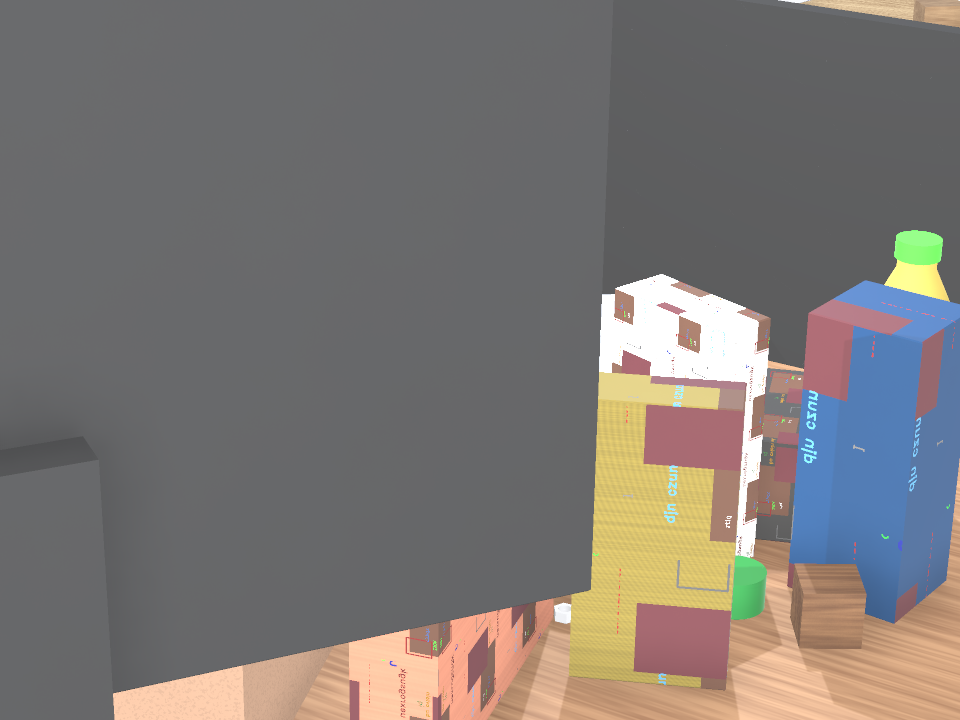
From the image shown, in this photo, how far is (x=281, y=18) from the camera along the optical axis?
89.8 centimetres

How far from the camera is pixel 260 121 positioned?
91.1 cm

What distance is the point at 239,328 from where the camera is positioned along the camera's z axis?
94.2 cm

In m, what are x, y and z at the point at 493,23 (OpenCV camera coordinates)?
(0.006, -0.145, 0.940)

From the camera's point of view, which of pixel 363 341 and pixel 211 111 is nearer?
pixel 211 111

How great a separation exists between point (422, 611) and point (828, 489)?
396mm

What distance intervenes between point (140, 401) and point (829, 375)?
1.727ft

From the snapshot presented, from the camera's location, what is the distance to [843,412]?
4.345 feet

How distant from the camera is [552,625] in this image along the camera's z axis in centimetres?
134.3

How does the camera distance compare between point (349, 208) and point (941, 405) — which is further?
point (941, 405)

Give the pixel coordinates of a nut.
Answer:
(562, 613)

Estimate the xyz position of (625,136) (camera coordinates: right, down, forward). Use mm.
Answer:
(128, -197, 1928)

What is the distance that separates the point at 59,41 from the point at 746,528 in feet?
2.256

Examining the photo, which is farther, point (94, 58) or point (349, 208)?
point (349, 208)

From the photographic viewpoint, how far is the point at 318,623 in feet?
3.332

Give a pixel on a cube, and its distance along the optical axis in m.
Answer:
(828,606), 1.310 m

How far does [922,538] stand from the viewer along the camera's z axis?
1.351 meters

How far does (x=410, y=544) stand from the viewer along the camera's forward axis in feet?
3.350

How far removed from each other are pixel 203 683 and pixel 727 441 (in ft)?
1.038
